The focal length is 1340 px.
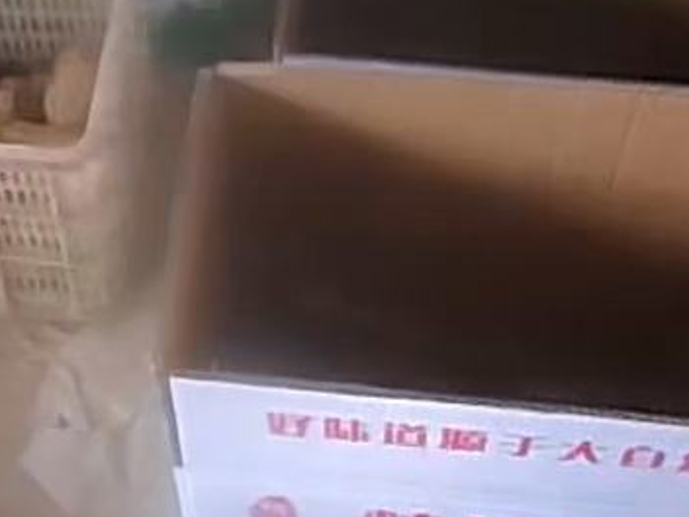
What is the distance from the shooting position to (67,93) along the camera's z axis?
1.505 m

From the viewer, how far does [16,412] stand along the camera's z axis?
4.567 ft

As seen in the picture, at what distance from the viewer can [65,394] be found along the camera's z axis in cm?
140.5

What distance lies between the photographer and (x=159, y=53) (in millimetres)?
1591

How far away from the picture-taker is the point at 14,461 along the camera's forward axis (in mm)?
1357

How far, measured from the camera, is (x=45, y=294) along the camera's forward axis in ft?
4.877

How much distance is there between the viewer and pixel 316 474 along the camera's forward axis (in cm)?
99.2
